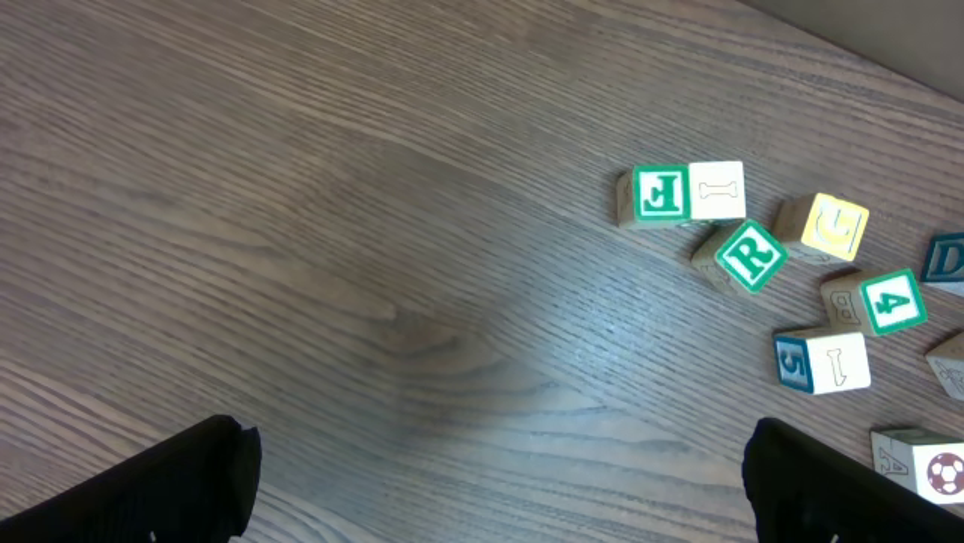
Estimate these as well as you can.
How far must you still advance to be level with the yellow cube? Tell me briefly.
=> Estimated 173 millimeters.
Is the yellow cube right of the gripper or left of it? Tell me briefly.
=> Confirmed: right.
Along the gripper's axis, how far is the white block located at (821, 353) ahead of the jaws? Tell me briefly.
=> Approx. 140 millimeters.
I need to line up with the white block located at (821, 353). How far sideways? Tell me briefly.
=> Just about 179 millimeters to the right.
